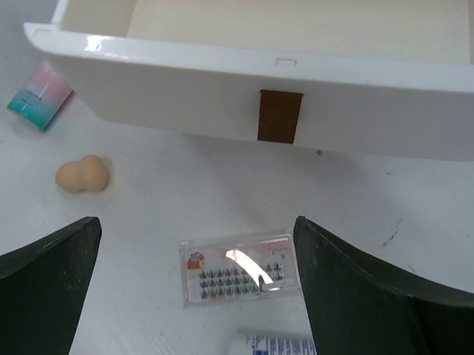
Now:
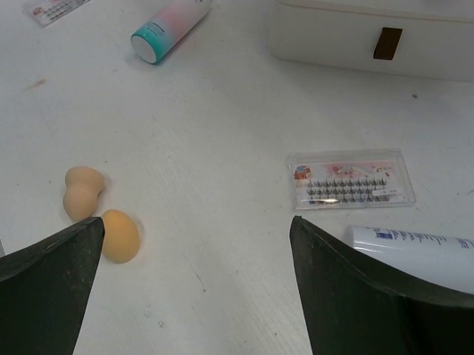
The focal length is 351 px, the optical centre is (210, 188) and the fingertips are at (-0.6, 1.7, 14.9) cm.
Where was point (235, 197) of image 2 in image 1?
[127, 294]
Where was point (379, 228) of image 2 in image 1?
[261, 337]
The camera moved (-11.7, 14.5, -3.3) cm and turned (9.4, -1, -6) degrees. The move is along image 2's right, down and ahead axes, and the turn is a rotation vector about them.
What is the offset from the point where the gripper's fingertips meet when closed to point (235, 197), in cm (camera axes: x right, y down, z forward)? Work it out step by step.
Match in image 1: (127, 294)
Lens distortion: small
With the camera's turn undone = (127, 294) rotated by (-9.4, 1, 6) degrees = (114, 350)
Shift in y = 350 - 197 = 153 px
Pixels from centre = 350 - 188 = 162 px
Depth = (focal length * move down - pixels from centre * move ahead) / shift = (351 * 14.5 - 162 * (-3.3)) / 153 = (5089.5 - (-534.6)) / 153 = 5624.1 / 153 = 36.8 cm
Right of the camera = (x - centre x) * depth / focal length = (235 - 210) * 36.8 / 351 = 2.6 cm
Down from the camera = (y - centre y) * depth / focal length = (197 - 188) * 36.8 / 351 = 0.9 cm
Offset = (right, down, depth) - fingertips = (2.6, 0.9, 36.8) - (-0.6, 1.7, 14.9) = (3.2, -0.8, 21.9) cm
Between the fingers? no
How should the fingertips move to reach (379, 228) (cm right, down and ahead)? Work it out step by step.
Match in image 1: (261, 337)
Lens distortion: small
With the camera's turn undone = (261, 337) rotated by (-9.4, 1, 6) degrees = (252, 417)
Shift in y = 417 - 228 = 189 px
Pixels from centre = 417 - 188 = 229 px
Depth = (focal length * move down - pixels from centre * move ahead) / shift = (351 * 14.5 - 229 * (-3.3)) / 189 = (5089.5 - (-755.7)) / 189 = 5845.2 / 189 = 30.9 cm
Right of the camera: about 15.1 cm
Down from the camera: about 3.6 cm
Offset = (right, down, depth) - fingertips = (15.1, 3.6, 30.9) - (-0.6, 1.7, 14.9) = (15.7, 1.9, 16.0) cm
Between the fingers? no
